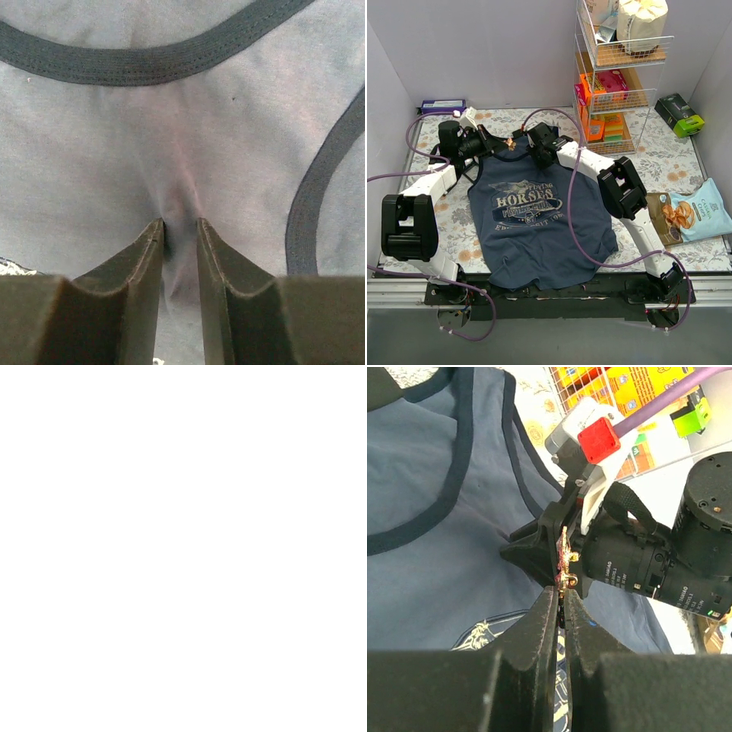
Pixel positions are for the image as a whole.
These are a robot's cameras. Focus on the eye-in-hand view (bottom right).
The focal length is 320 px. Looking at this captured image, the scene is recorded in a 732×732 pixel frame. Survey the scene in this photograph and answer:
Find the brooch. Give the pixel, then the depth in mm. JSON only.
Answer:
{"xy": [566, 565], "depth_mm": 147}

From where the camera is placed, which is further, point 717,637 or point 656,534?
point 717,637

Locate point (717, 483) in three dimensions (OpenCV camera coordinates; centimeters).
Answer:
(8.9, -3.5, 16.7)

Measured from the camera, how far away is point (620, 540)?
23.6cm

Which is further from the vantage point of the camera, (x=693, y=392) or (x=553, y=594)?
(x=693, y=392)

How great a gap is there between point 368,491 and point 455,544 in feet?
0.262

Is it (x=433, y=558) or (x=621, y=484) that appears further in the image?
(x=433, y=558)

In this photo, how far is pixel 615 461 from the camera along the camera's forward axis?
190 millimetres

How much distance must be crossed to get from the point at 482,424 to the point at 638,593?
225 millimetres

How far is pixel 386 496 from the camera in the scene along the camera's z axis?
264mm

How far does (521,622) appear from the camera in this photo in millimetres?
100

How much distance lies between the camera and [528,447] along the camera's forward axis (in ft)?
1.252

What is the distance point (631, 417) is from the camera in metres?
0.180

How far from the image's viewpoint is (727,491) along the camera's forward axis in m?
0.163

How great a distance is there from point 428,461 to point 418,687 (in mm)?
293

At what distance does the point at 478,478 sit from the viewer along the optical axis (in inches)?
12.72

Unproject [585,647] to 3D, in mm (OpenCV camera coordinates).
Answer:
(9, 24, 79)

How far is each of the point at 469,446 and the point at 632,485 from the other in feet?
1.025
